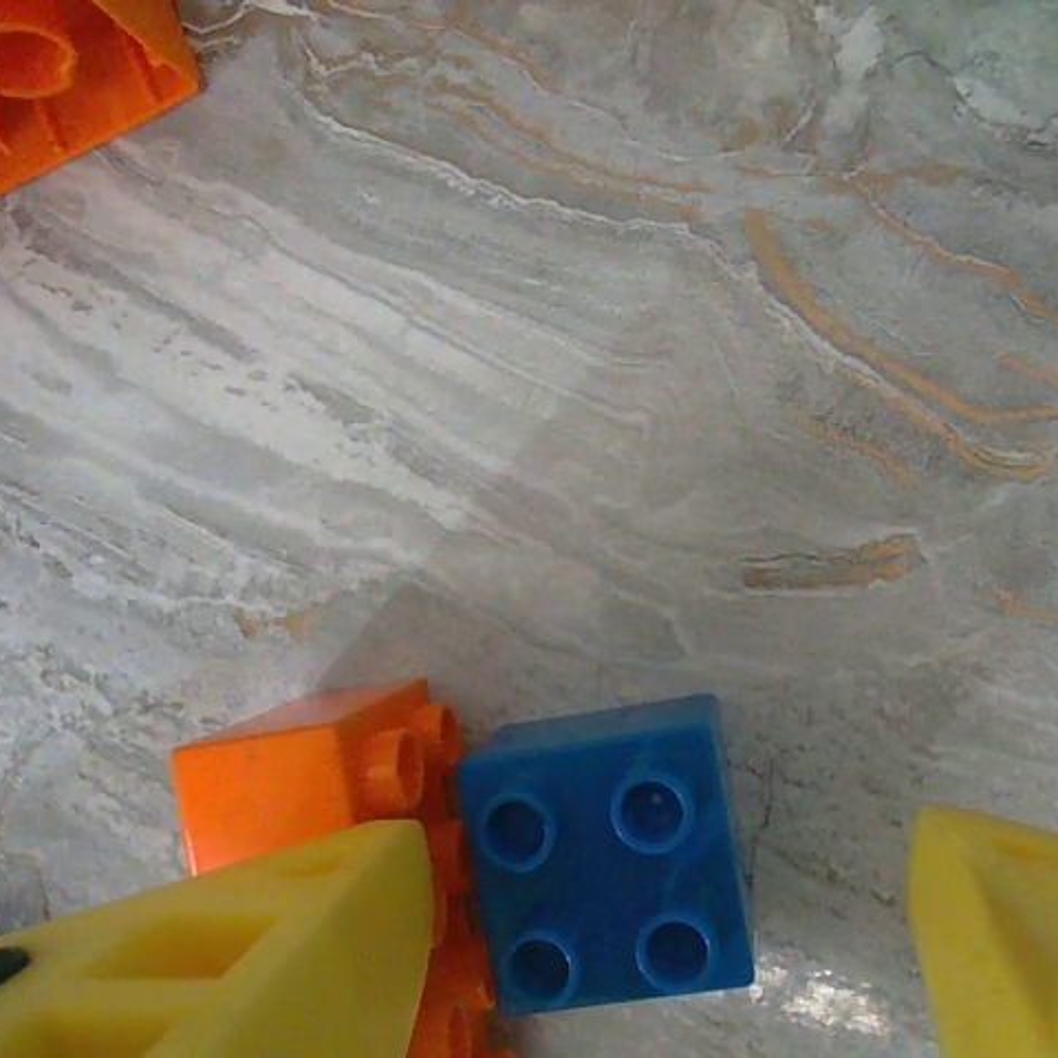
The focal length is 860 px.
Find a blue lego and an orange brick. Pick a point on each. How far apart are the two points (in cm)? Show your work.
Blue lego: pixel (609, 882), depth ≈ 9.9 cm
Orange brick: pixel (327, 761), depth ≈ 9.3 cm
Offset in the image plane ≈ 3.4 cm
Depth offset = 9.9 - 9.3 = 0.6 cm
Straight-line distance = √(offset in the image plane² + depth offset²) = √(3.4² + 0.6²) = 3.5 cm
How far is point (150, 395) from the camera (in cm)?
12.7
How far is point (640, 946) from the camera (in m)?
0.097
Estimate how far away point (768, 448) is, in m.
0.119
